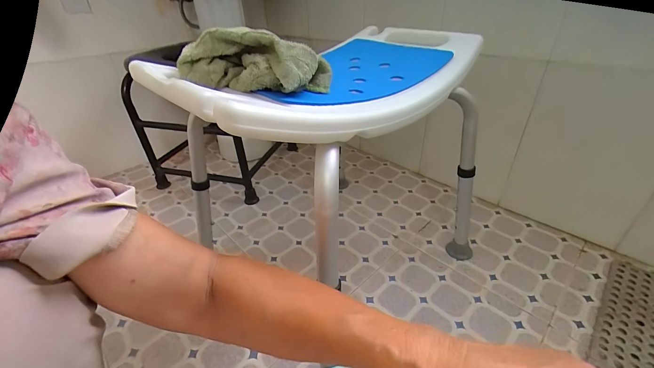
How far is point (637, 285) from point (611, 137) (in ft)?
1.010

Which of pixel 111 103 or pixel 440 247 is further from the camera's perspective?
pixel 111 103

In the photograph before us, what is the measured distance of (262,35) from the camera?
0.300m

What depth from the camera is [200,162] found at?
1.734 ft

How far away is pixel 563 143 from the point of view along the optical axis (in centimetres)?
69.8

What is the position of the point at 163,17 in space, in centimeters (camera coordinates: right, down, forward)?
(-59.8, -61.0, 107.7)

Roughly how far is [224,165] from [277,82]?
872mm

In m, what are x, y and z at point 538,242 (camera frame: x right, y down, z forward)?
(0.509, 0.140, 0.706)

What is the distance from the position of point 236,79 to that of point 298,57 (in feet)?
0.243

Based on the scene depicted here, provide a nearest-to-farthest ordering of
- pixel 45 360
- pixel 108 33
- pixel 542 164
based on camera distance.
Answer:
pixel 45 360, pixel 542 164, pixel 108 33

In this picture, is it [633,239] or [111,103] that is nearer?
[633,239]

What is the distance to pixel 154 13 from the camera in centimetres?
103.2

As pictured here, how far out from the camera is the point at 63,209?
0.545 ft

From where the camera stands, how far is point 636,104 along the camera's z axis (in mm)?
577

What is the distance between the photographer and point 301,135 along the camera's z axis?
0.269m

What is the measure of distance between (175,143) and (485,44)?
100.2 cm

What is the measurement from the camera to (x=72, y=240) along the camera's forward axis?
155mm

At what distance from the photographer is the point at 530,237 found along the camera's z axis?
724mm

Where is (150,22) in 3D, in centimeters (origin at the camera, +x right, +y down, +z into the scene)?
(-62.0, -56.6, 103.2)

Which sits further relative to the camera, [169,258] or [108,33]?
[108,33]

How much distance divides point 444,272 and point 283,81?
54.2 centimetres

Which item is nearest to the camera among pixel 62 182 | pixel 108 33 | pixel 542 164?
pixel 62 182

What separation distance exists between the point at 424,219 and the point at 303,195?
0.355 metres
